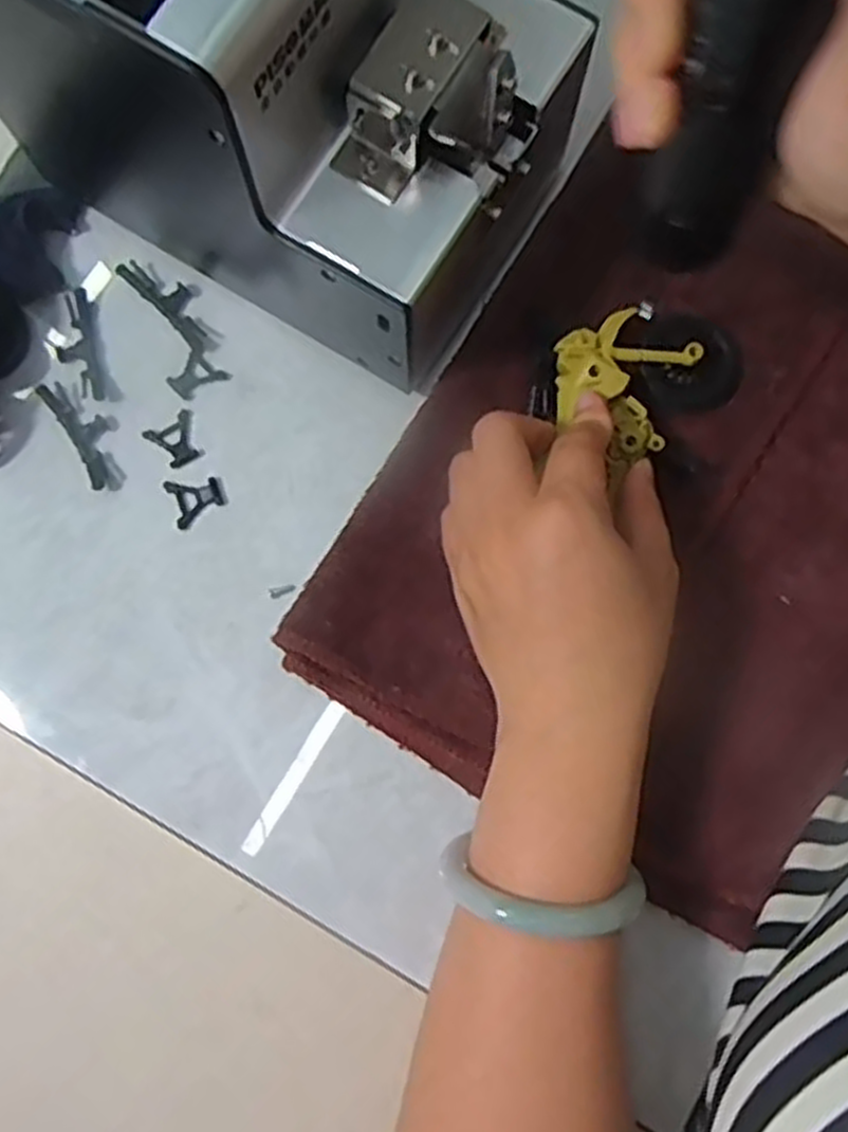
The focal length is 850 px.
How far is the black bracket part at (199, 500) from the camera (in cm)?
34.3
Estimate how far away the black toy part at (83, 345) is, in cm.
35.2
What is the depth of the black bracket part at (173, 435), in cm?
34.6
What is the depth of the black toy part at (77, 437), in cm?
34.6
